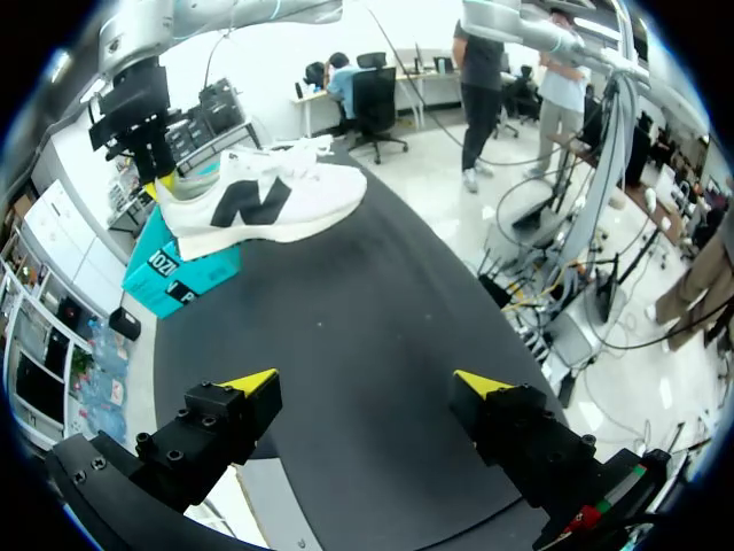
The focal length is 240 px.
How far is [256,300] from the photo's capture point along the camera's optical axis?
0.436 meters

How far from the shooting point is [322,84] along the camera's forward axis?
2.048m

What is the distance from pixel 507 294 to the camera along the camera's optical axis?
3.304ft

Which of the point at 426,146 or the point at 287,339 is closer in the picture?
the point at 287,339

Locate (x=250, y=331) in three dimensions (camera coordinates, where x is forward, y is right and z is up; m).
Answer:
(0.397, -0.211, -0.090)

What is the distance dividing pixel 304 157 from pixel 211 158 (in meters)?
3.243

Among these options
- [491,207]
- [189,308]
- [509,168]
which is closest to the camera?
[189,308]

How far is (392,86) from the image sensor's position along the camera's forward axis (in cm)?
165.1

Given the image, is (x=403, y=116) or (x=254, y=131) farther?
(x=403, y=116)

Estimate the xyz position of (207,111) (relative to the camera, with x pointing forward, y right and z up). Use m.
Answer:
(1.666, -1.705, 1.804)

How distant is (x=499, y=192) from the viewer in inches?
65.90

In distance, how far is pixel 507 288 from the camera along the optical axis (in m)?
1.026

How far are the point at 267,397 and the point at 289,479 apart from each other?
282mm

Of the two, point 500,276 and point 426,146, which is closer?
point 500,276

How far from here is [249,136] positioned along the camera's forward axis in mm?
2423

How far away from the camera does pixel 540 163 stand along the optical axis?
169.6cm

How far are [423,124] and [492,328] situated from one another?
3290 mm

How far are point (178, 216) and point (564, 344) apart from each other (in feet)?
4.070

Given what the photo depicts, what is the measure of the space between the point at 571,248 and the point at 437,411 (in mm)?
936

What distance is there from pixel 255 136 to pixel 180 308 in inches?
107.89

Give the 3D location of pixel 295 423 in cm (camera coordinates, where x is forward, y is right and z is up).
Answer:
(29.4, -10.3, -20.2)

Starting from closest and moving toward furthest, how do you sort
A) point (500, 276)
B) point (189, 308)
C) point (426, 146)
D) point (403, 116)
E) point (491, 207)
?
point (189, 308)
point (500, 276)
point (491, 207)
point (426, 146)
point (403, 116)

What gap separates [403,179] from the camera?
1.933 meters
